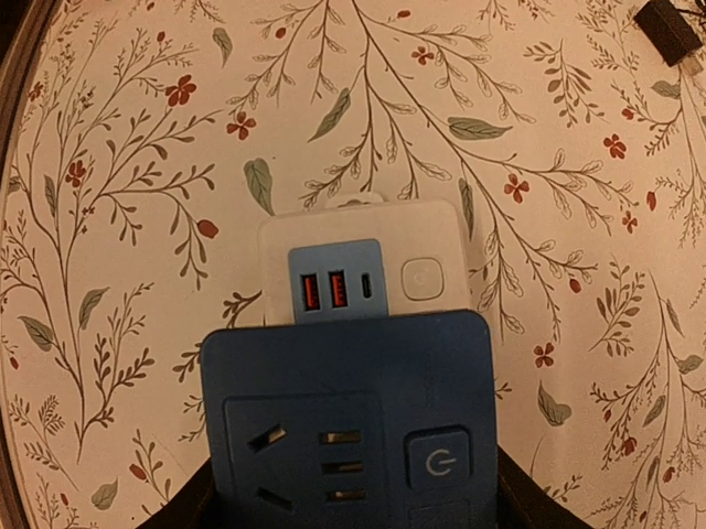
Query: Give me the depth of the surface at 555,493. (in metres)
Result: Roughly 0.15 m
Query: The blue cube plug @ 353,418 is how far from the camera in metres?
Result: Roughly 0.07 m
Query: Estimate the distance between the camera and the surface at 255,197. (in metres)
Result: Roughly 0.17 m
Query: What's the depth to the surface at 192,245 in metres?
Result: Roughly 0.17 m
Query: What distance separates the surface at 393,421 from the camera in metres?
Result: Roughly 0.07 m
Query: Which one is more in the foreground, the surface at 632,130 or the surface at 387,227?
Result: The surface at 387,227
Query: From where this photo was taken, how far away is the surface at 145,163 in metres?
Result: Roughly 0.17 m
